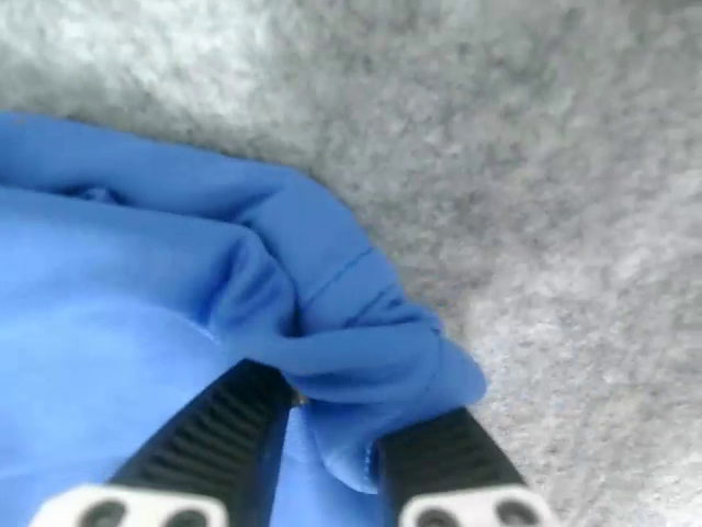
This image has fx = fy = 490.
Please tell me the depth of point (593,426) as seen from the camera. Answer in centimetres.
Looks like 15.3 cm.

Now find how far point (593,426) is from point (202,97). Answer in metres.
Somewhere around 0.143 m.

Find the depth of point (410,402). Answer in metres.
That's 0.098 m.

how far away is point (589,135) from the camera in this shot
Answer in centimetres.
It's roughly 9.3 cm from the lens.

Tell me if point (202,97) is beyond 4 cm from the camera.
yes

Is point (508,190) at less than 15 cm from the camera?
yes

